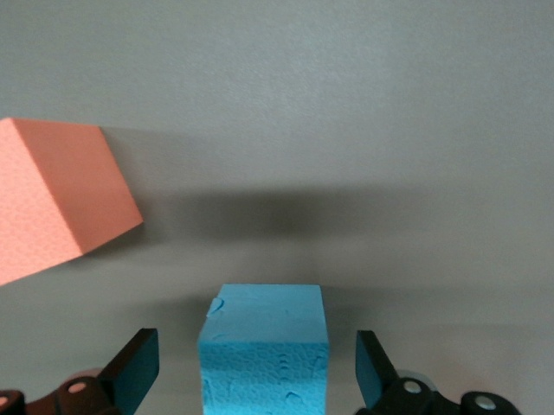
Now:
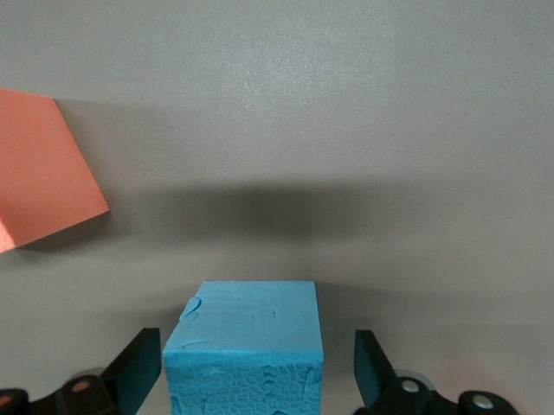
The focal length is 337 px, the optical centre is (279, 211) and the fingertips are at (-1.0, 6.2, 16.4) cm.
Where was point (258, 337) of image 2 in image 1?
[274, 331]
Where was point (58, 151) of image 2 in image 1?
[104, 173]
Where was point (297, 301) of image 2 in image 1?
[305, 301]
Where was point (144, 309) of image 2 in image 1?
[171, 307]
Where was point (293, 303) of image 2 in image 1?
[302, 303]
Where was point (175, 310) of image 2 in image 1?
[197, 309]
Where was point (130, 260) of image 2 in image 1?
[160, 265]
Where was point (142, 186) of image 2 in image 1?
[172, 201]
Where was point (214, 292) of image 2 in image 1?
[233, 293]
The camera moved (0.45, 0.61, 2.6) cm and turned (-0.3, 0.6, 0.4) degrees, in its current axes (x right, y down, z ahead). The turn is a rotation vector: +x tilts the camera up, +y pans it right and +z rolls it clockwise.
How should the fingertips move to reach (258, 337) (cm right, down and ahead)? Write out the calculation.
In image 1: (274, 331)
Lens distortion: small
Corrected for the turn = (274, 331) rotated by (0.3, -0.6, -0.4) degrees = (271, 329)
Shift in x = 271 - 258 = 13 px
Pixels from centre = 271 - 279 = -8 px
Depth = (focal length * move right - pixels from centre * move ahead) / shift = (337 * 0.45 - (-8) * 2.6) / 13 = (151.65 - (-20.8)) / 13 = 172.45 / 13 = 13.3 cm
Right of the camera = (x - centre x) * depth / focal length = (258 - 279) * 13.3 / 337 = -0.8 cm
Down from the camera = (y - centre y) * depth / focal length = (337 - 211) * 13.3 / 337 = 5.0 cm
From the fingertips = (right, down, depth) - fingertips = (-0.8, 5.0, 13.3) - (-1.0, 6.2, 16.4) = (0.2, -1.2, -3.1) cm
Between the fingers? maybe
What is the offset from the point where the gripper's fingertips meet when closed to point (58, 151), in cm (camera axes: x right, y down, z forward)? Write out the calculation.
In image 1: (104, 173)
Lens distortion: small
Corrected for the turn = (104, 173) rotated by (0.3, -0.6, -0.4) degrees = (99, 172)
Shift in x = 99 - 58 = 41 px
Pixels from centre = 99 - 279 = -180 px
Depth = (focal length * move right - pixels from centre * move ahead) / shift = (337 * 0.45 - (-180) * 2.6) / 41 = (151.65 - (-468)) / 41 = 619.65 / 41 = 15.1 cm
Right of the camera = (x - centre x) * depth / focal length = (58 - 279) * 15.1 / 337 = -9.9 cm
Down from the camera = (y - centre y) * depth / focal length = (151 - 211) * 15.1 / 337 = -2.7 cm
From the fingertips = (right, down, depth) - fingertips = (-9.9, -2.7, 15.1) - (-1.0, 6.2, 16.4) = (-8.9, -8.9, -1.3) cm
Between the fingers? no
